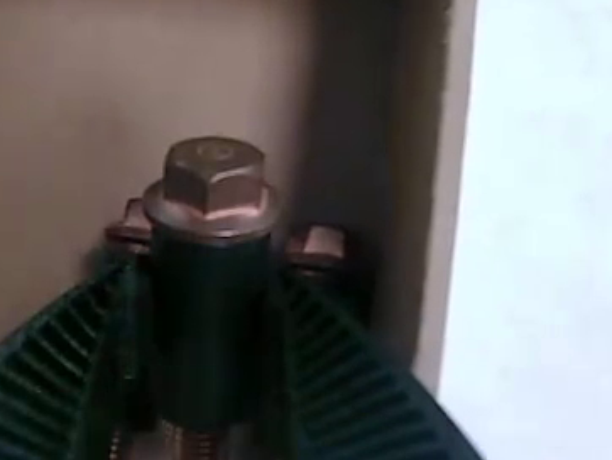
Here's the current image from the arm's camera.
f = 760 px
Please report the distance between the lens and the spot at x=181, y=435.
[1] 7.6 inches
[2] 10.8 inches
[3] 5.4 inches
3
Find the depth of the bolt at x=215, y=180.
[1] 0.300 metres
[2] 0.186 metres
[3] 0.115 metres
3
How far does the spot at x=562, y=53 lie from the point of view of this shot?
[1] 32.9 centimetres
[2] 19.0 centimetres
2
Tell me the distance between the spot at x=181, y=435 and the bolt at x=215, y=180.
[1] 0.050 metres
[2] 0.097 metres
1
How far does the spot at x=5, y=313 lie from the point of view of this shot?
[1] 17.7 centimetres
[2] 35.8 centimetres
1
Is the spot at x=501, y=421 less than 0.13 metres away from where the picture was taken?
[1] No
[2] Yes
1
